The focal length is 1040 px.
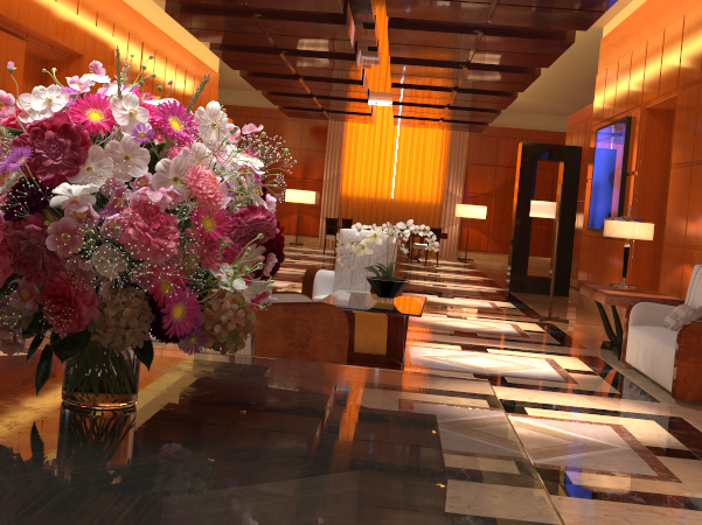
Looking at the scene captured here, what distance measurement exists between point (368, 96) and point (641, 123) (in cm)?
904

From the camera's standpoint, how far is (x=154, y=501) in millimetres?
1378

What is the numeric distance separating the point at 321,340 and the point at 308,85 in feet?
43.1

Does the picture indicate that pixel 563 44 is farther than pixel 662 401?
Yes

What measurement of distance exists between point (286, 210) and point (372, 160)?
2.77m

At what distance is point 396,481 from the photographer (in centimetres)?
160

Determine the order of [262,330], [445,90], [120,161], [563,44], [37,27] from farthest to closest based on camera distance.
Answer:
[445,90]
[563,44]
[37,27]
[262,330]
[120,161]

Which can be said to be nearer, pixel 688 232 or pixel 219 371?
pixel 219 371

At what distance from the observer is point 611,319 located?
13.2 metres

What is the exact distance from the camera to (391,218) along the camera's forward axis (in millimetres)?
28749

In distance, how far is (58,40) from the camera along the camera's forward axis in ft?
38.0

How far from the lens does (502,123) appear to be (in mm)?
28640

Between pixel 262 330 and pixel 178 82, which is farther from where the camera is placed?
pixel 178 82

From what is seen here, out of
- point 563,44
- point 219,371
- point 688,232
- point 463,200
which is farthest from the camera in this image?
point 463,200

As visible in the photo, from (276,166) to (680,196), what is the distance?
19.5m

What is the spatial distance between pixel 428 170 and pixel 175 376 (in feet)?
87.3

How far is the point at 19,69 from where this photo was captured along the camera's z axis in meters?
10.9

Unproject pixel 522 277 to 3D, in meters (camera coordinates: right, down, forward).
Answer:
(2.84, 0.24, 17.25)

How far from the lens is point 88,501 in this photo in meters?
1.35

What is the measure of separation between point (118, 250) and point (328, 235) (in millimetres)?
22429

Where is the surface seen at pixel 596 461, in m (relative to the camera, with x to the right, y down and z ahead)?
(1.22, 0.99, 5.26)

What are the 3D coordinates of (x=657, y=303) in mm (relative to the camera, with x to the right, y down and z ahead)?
(2583, 346, 8859)

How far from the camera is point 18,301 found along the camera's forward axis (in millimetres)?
1753
